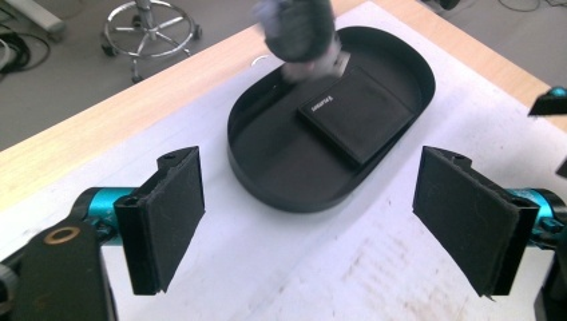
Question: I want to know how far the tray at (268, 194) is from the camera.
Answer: Maybe 25.7 centimetres.

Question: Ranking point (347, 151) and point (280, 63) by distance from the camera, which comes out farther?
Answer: My answer is point (280, 63).

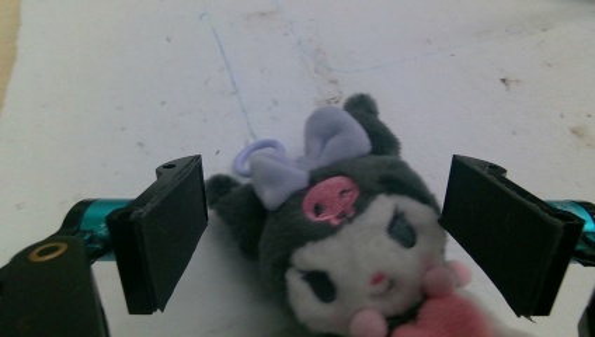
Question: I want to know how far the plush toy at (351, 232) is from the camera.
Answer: Maybe 9.1 centimetres.

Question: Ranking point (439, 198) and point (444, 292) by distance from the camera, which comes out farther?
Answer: My answer is point (439, 198).

